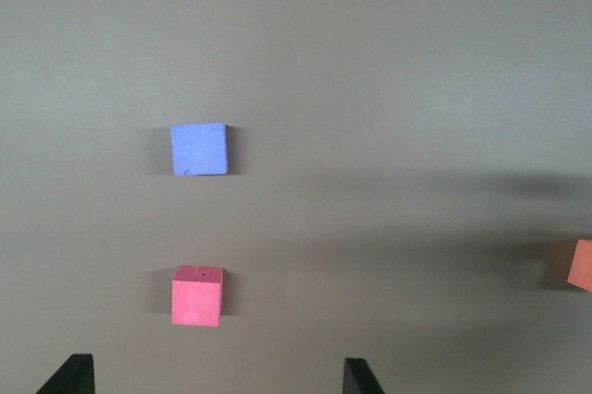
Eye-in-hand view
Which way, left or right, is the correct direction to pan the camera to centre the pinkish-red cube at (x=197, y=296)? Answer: Left
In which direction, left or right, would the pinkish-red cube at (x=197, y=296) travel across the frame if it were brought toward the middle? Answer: Right
